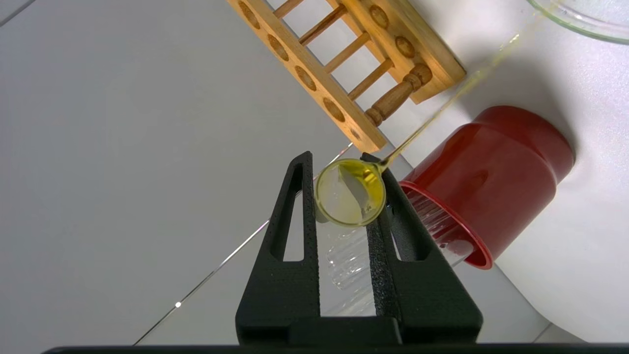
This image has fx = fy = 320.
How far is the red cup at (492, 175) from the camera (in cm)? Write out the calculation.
True span: about 7.4 cm
Opposite edges: (452, 133), (533, 218)
Span in pixels = sqrt((533 - 452)^2 + (218 - 133)^2) = 117 px
Depth = focal length * true span / span in pixels = 320 * 7.4 / 117 = 20.2 cm
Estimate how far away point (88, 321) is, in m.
0.398
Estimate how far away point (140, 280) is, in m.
0.406
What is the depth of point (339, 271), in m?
0.438
